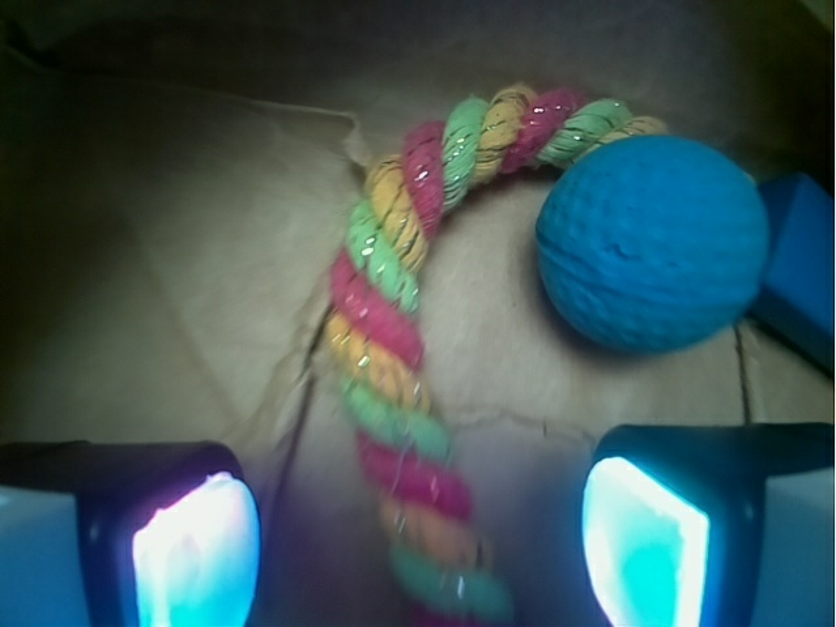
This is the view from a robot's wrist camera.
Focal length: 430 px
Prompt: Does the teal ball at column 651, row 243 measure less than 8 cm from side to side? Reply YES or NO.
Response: YES

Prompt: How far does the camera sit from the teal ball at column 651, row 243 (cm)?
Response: 6.6 cm

